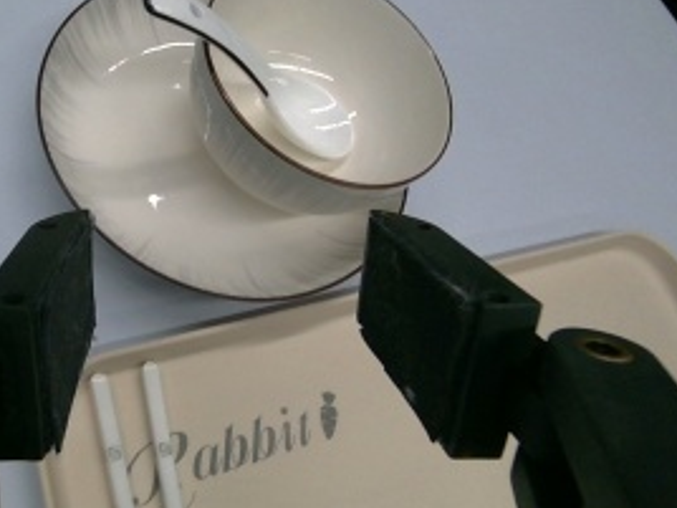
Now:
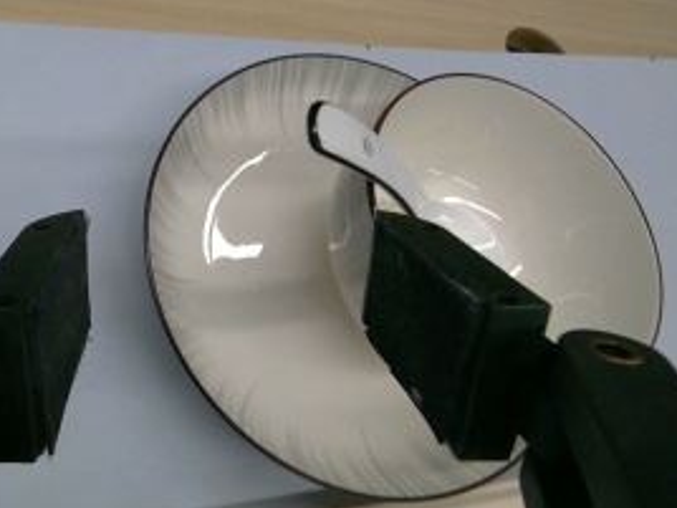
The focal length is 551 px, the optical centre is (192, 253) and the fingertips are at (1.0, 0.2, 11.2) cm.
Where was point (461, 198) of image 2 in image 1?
[296, 66]
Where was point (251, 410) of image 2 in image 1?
[148, 253]
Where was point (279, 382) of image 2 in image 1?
[172, 236]
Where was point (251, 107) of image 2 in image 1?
[124, 20]
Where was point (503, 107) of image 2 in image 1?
out of view
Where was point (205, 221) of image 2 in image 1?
[98, 116]
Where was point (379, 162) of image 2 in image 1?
[207, 23]
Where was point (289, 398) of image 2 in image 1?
[181, 246]
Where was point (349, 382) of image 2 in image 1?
[236, 233]
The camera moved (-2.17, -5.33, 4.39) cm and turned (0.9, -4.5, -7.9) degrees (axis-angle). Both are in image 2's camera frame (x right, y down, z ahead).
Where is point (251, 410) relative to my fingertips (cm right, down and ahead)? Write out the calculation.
Same point in image 1: (148, 253)
Lens distortion: small
With the camera's turn undone = (148, 253) rotated by (-0.9, 4.5, 7.9) degrees = (191, 259)
Parallax in y = 259 − 410 = -151 px
Pixels from centre = 259 − 253 = 6 px
Depth = (focal length × move down − pixels from centre × move ahead) / parallax = (551 × (-5.33) − 6 × 4.39) / (-151) = (-2936.83 − 26.34) / (-151) = -2963.17 / (-151) = 19.6 cm
Right of the camera = (x − centre x) × depth / focal length = (251 − 192) × 19.6 / 551 = 2.1 cm
Down from the camera = (y − centre y) × depth / focal length = (410 − 253) × 19.6 / 551 = 5.6 cm
Offset = (right, down, depth) − fingertips = (2.1, 5.6, 19.6) − (1.0, 0.2, 11.2) = (1.1, 5.4, 8.4) cm
Between the fingers? no
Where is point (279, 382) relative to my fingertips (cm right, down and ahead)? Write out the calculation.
Same point in image 1: (172, 236)
Lens distortion: small
With the camera's turn undone = (172, 236) rotated by (-0.9, 4.5, 7.9) degrees = (217, 245)
Parallax in y = 245 − 382 = -137 px
Pixels from centre = 245 − 253 = -8 px
Depth = (focal length × move down − pixels from centre × move ahead) / parallax = (551 × (-5.33) − (-8) × 4.39) / (-137) = (-2936.83 − (-35.12)) / (-137) = -2901.71 / (-137) = 21.2 cm
Right of the camera = (x − centre x) × depth / focal length = (279 − 192) × 21.2 / 551 = 3.3 cm
Down from the camera = (y − centre y) × depth / focal length = (382 − 253) × 21.2 / 551 = 5.0 cm
Offset = (right, down, depth) − fingertips = (3.3, 5.0, 21.2) − (1.0, 0.2, 11.2) = (2.3, 4.8, 10.0) cm
Between the fingers? no
